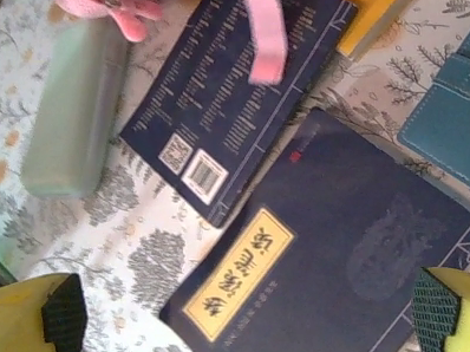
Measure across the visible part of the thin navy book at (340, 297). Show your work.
True size ≈ 12.7 cm
Endpoints: (236, 218), (402, 344)
Apparent size = sqrt((402 - 236)^2 + (344 - 218)^2) = 208 px
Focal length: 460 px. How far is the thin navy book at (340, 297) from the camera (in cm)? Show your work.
Distance = focal length * true size / apparent size = 460 * 12.7 / 208 = 28.1 cm
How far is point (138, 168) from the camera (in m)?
0.40
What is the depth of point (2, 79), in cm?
57.2
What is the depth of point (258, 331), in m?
0.29
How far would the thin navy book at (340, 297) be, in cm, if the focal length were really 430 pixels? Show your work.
Distance = focal length * true size / apparent size = 430 * 12.7 / 208 = 26.3 cm
